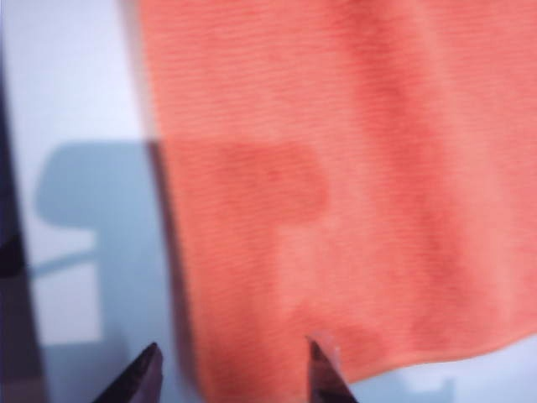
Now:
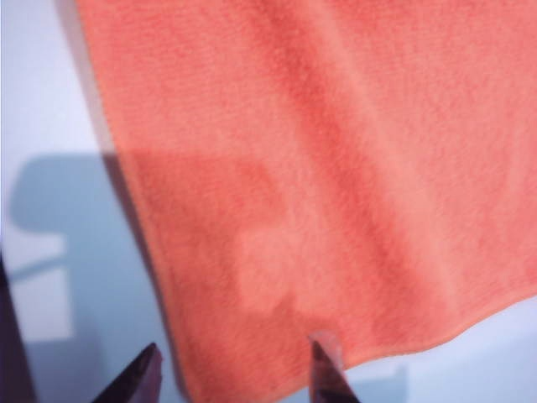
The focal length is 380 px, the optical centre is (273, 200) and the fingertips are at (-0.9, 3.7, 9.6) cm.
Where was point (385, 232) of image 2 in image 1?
[440, 222]
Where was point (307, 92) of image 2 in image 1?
[372, 52]
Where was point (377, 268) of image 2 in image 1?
[425, 264]
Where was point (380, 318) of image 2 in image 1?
[421, 321]
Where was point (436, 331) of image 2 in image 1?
[487, 339]
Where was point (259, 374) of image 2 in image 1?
[281, 376]
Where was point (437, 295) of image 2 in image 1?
[492, 298]
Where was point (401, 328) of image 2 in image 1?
[444, 333]
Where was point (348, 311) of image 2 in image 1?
[386, 311]
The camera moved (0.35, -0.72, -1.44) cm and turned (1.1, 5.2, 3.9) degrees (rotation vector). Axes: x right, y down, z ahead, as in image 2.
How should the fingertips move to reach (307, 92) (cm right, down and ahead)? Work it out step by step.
In image 1: (372, 52)
Lens distortion: small
Without the rotation = (372, 52) rotated by (-1.1, -5.2, -3.9) degrees = (326, 58)
Parallax in y = 58 - 92 = -34 px
Pixels from centre = 58 - 200 = -142 px
Depth = (focal length · move down - pixels from centre · move ahead) / parallax = (380 · (-0.72) - (-142) · (-1.44)) / (-34) = (-273.6 - 204.48) / (-34) = -478.08 / (-34) = 14.1 cm
Right of the camera = (x - centre x) · depth / focal length = (307 - 273) · 14.1 / 380 = 1.3 cm
Down from the camera = (y - centre y) · depth / focal length = (92 - 200) · 14.1 / 380 = -4.0 cm
Offset = (right, down, depth) - fingertips = (1.3, -4.0, 14.1) - (-0.9, 3.7, 9.6) = (2.2, -7.7, 4.5) cm
If I closed now, would that point be between the fingertips? no
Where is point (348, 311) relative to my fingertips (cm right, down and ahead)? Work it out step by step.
In image 1: (386, 311)
Lens distortion: small
Without the rotation = (386, 311) rotated by (-1.1, -5.2, -3.9) degrees = (357, 310)
Parallax in x = 357 - 348 = 9 px, too small to triangulate
Estimated depth ≈ 14.6 cm
Right of the camera = (x - centre x) · depth / focal length = (348 - 273) · 14.6 / 380 = 2.9 cm
Down from the camera = (y - centre y) · depth / focal length = (311 - 200) · 14.6 / 380 = 4.3 cm
Offset = (right, down, depth) - fingertips = (2.9, 4.3, 14.6) - (-0.9, 3.7, 9.6) = (3.8, 0.6, 5.0) cm
If I closed now, would that point be between the fingertips? no
